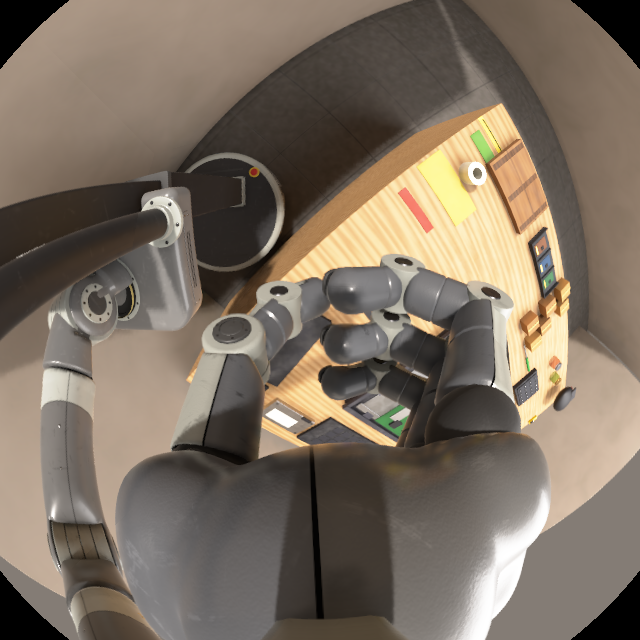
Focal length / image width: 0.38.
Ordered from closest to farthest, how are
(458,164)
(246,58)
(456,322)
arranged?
(456,322)
(458,164)
(246,58)

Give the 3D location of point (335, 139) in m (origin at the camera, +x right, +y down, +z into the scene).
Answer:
(0.084, -0.974, 1.071)

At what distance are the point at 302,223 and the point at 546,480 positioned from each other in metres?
1.42

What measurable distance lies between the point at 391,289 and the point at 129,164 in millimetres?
1181

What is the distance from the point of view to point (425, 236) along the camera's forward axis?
25.56 inches

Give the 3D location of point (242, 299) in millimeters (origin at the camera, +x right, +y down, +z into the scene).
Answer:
(-351, -93, 1070)

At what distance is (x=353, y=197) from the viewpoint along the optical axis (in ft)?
2.62

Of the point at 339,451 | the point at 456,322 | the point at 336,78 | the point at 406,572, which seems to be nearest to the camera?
the point at 406,572

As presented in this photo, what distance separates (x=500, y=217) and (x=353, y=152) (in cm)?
86.8

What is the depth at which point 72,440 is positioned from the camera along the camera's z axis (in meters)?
0.17

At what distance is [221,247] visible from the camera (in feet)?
3.59

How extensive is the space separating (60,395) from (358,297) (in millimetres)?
397

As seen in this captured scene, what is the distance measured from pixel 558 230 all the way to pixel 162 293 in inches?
103.81

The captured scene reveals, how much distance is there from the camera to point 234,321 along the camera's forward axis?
0.10 metres

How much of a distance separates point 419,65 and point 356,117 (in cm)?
60.0

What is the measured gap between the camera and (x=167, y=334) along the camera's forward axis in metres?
1.03

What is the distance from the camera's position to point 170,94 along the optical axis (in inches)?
19.61

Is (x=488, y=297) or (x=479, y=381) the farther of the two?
(x=488, y=297)

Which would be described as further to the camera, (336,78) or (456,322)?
(336,78)

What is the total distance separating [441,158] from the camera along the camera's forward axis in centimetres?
52.7

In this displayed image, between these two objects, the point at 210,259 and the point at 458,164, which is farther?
the point at 210,259

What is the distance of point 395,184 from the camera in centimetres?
57.3

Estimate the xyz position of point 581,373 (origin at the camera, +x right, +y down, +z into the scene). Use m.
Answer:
(2.983, 0.610, 1.590)
